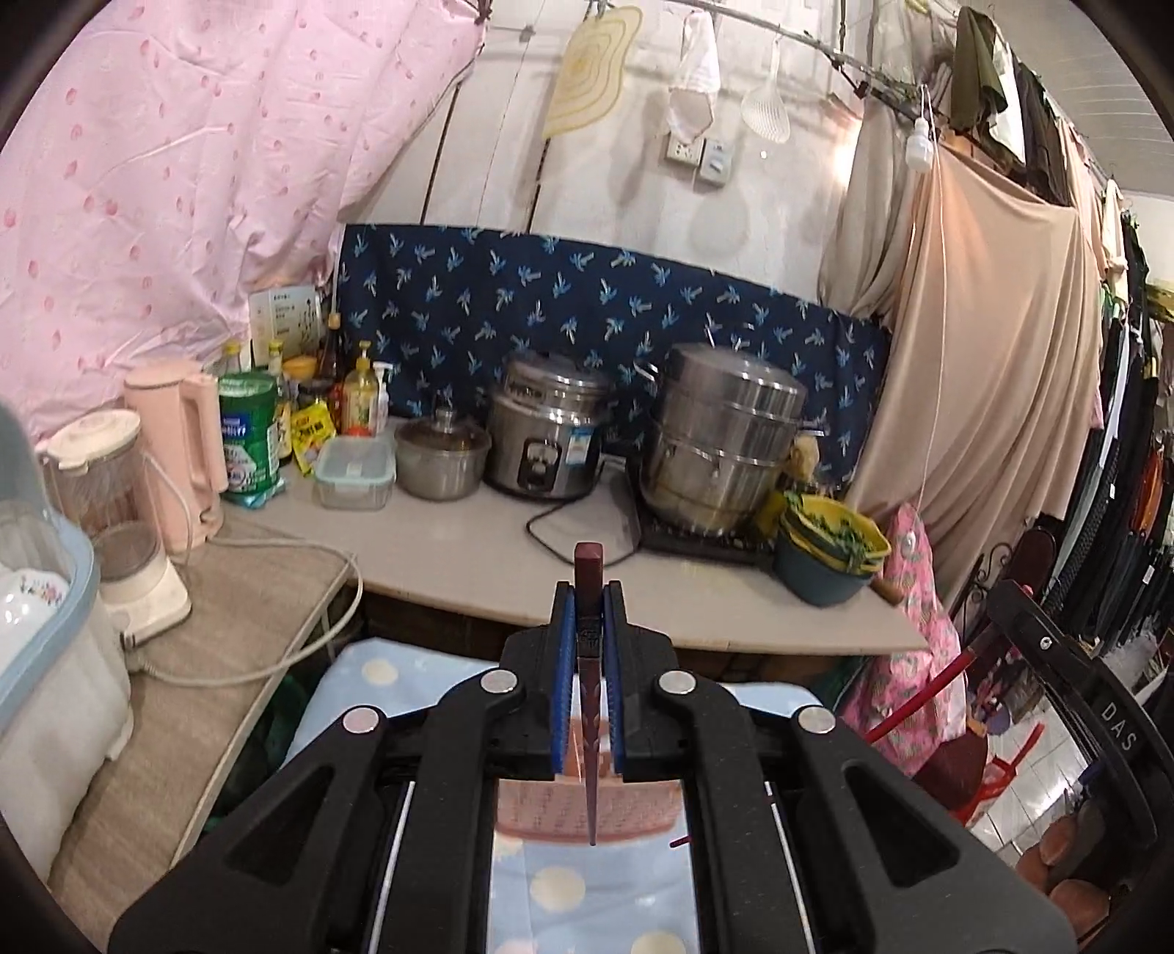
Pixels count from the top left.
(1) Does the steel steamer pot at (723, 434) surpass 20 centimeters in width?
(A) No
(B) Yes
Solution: B
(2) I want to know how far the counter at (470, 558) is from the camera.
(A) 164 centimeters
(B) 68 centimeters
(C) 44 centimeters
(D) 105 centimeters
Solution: B
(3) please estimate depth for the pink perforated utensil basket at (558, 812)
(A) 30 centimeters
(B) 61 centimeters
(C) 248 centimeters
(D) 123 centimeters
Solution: A
